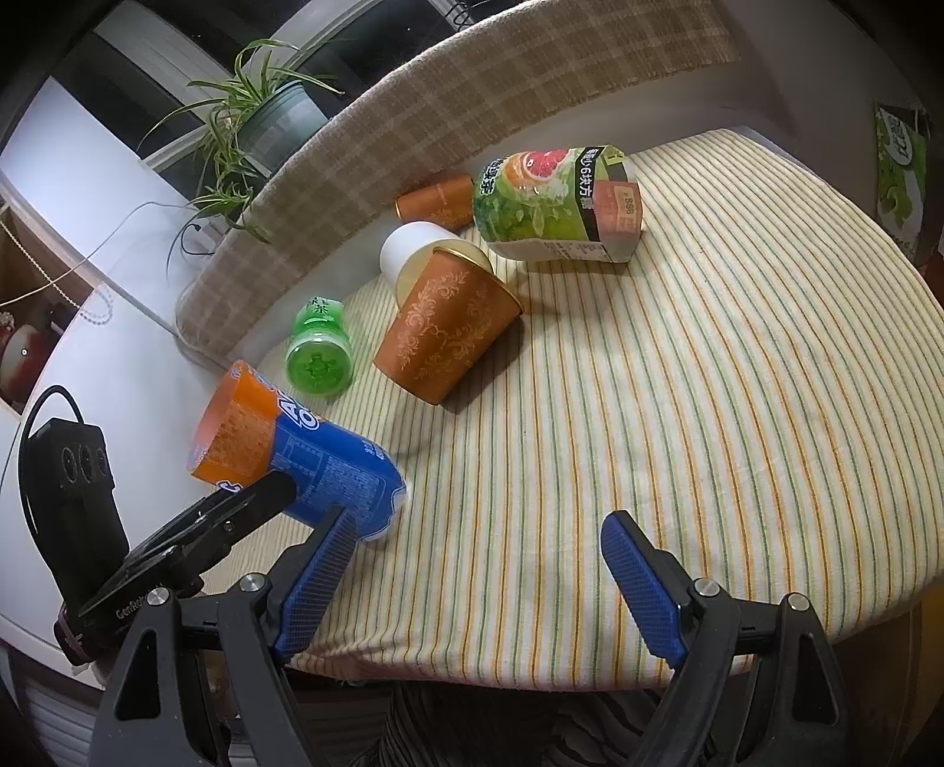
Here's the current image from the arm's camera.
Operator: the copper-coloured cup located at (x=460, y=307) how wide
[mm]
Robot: 58 mm
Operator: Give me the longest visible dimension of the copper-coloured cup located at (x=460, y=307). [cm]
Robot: 8.4 cm
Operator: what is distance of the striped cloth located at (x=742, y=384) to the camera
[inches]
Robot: 5.5 in
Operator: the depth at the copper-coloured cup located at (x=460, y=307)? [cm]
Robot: 20.4 cm
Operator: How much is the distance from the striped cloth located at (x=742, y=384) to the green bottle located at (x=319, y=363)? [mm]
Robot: 320 mm
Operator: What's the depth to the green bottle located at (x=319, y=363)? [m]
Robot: 0.308 m
